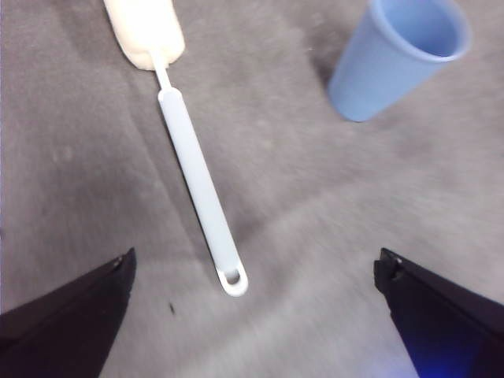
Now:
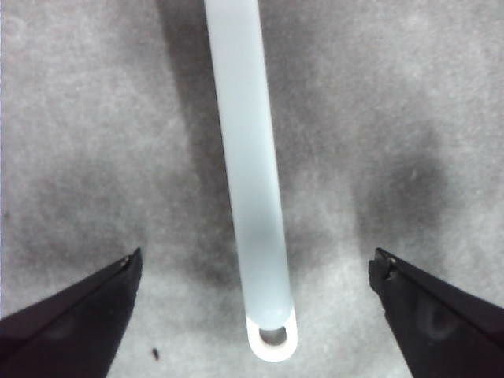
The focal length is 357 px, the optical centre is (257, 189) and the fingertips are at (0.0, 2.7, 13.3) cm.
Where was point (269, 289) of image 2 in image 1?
[225, 249]
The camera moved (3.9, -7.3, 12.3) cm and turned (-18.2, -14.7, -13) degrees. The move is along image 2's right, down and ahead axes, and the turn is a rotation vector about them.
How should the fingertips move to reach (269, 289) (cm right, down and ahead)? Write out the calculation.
Match in image 1: (225, 249)
Lens distortion: small
With the camera's turn undone = (225, 249) rotated by (18.2, 14.7, 13) degrees = (317, 137)
Parallax in y = 137 - 289 = -152 px
Pixels from centre = 137 - 189 = -52 px
Depth = (focal length * move down - pixels from centre * move ahead) / parallax = (357 * (-7.3) - (-52) * 12.3) / (-152) = (-2606.1 - (-639.6)) / (-152) = -1966.5 / (-152) = 12.9 cm
Right of the camera = (x - centre x) * depth / focal length = (269 - 257) * 12.9 / 357 = 0.4 cm
Down from the camera = (y - centre y) * depth / focal length = (289 - 189) * 12.9 / 357 = 3.6 cm
Offset = (right, down, depth) - fingertips = (0.4, 3.6, 12.9) - (0.0, 2.7, 13.3) = (0.4, 0.9, -0.4) cm
Is that point where the fingertips would close? yes
